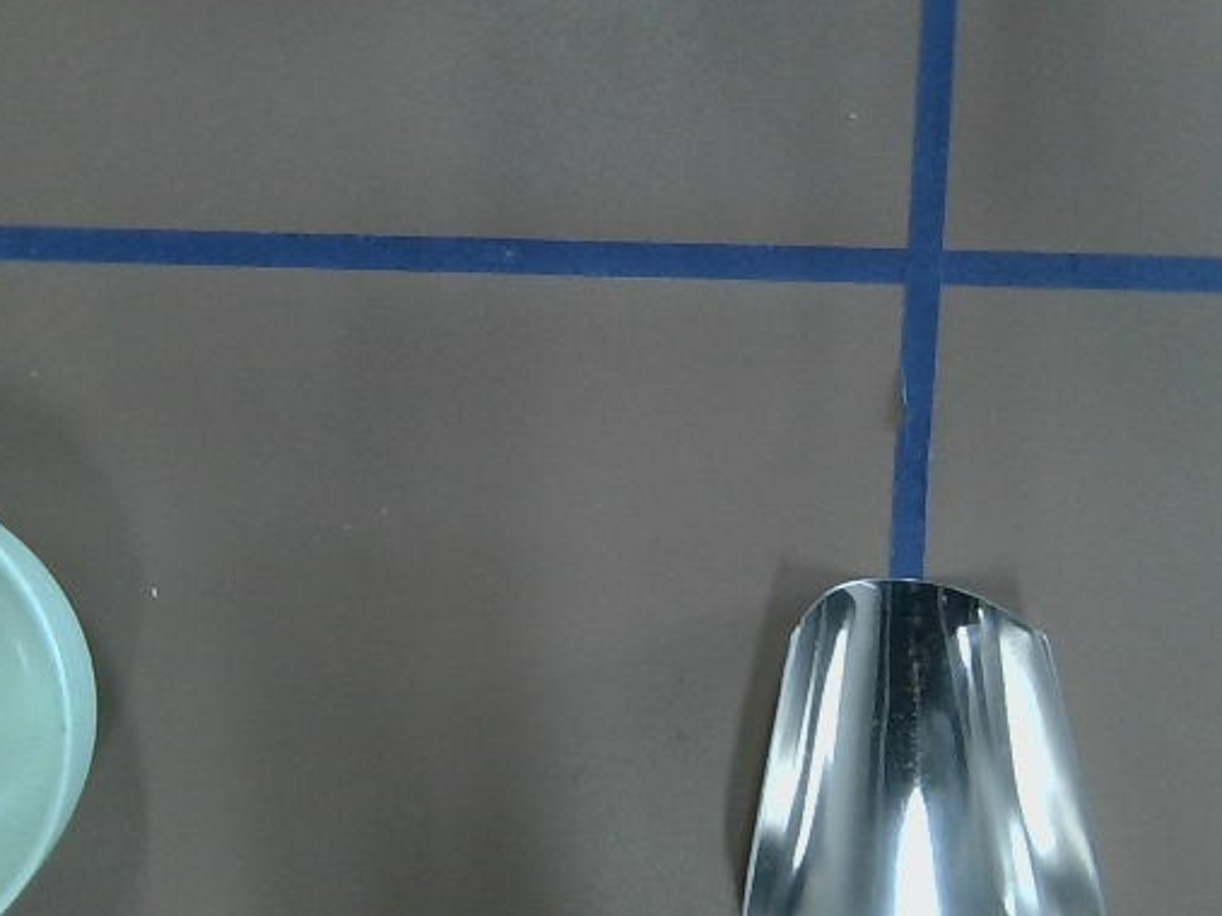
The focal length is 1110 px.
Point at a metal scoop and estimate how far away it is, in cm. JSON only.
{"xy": [921, 878], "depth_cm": 30.2}
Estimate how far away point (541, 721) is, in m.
0.331
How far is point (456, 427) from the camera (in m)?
0.326
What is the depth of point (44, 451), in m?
0.332
